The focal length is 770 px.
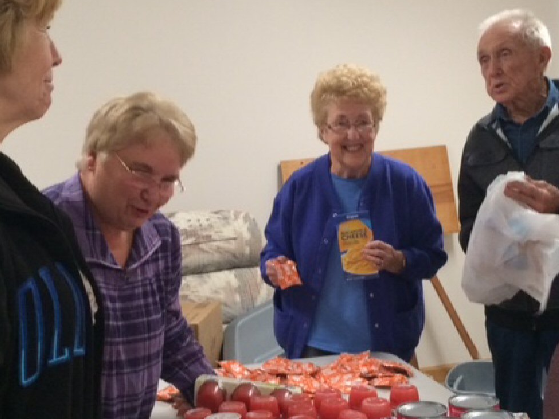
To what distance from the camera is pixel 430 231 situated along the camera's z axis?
2519 mm

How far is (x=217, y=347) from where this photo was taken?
12.0 feet

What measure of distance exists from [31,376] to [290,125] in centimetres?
377

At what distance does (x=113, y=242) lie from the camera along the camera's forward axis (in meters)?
1.66

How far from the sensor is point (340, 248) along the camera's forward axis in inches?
97.9

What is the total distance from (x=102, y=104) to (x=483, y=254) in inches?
44.6

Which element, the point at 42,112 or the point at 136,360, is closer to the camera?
the point at 42,112

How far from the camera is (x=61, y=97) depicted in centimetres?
425

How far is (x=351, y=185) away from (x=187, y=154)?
100 cm

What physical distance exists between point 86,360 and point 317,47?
379 cm

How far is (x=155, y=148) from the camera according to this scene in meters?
1.60

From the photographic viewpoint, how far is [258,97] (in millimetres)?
4518

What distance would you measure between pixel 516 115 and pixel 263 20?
92.5 inches

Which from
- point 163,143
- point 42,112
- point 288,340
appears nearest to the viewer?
point 42,112

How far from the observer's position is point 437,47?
4.79m

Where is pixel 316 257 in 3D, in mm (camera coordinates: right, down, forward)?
(119, 154, 2494)

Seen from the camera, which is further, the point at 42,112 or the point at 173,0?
the point at 173,0

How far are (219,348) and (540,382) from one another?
5.65ft

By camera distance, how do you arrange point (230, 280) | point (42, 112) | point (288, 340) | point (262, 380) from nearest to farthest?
1. point (42, 112)
2. point (262, 380)
3. point (288, 340)
4. point (230, 280)

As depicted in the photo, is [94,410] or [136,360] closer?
[94,410]

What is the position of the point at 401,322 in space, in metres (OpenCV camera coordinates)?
(0.39, 0.36, 2.46)

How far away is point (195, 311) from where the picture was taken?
11.4 feet

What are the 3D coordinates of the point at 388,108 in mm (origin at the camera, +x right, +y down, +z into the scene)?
(664, -615, 4715)
